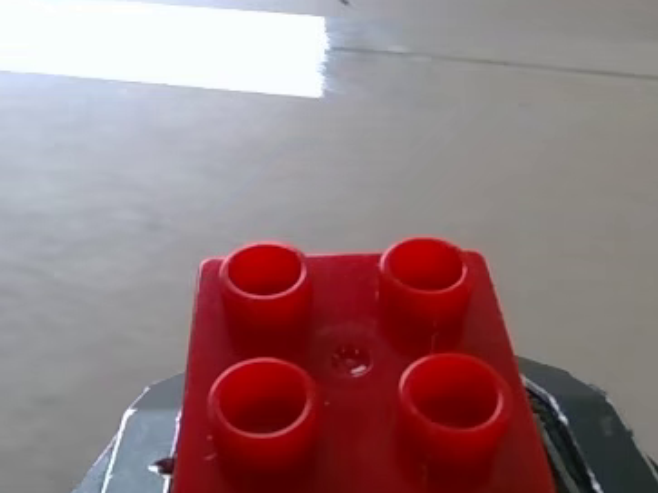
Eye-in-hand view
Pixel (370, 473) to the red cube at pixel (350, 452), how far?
0.3 centimeters.
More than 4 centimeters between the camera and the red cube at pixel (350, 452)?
Yep.
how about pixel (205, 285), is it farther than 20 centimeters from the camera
Nope.
